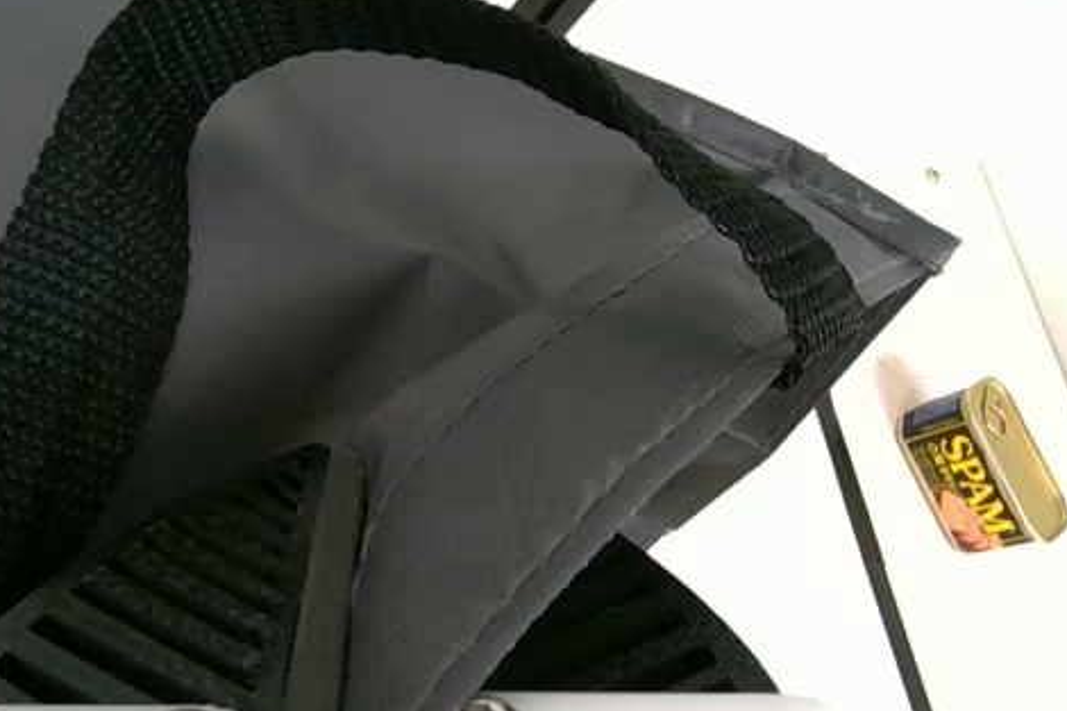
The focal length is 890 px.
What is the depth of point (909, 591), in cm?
49.5
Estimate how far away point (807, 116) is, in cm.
59.4
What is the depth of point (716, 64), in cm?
51.4
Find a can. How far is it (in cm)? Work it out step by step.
Location: (979, 469)
Edges: (943, 399), (1019, 544)
Apparent size = sqrt((1019 - 943)^2 + (544 - 399)^2) = 164 px
True size: about 9.0 cm
Depth = focal length * true size / apparent size = 890 * 9.0 / 164 = 48.8 cm
